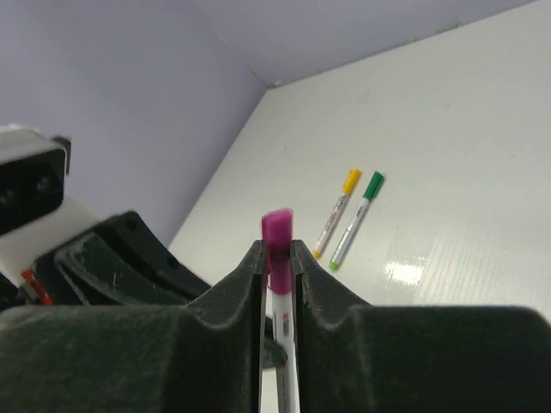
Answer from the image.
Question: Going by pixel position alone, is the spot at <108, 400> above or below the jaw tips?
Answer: below

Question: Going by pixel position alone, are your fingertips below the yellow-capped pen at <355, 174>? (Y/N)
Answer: Y

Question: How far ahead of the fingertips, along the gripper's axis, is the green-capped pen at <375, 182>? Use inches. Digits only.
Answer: 8.9

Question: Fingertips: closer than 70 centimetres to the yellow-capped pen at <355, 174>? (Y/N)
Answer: Y

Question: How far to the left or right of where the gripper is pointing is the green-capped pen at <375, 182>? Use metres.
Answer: right: 0.125

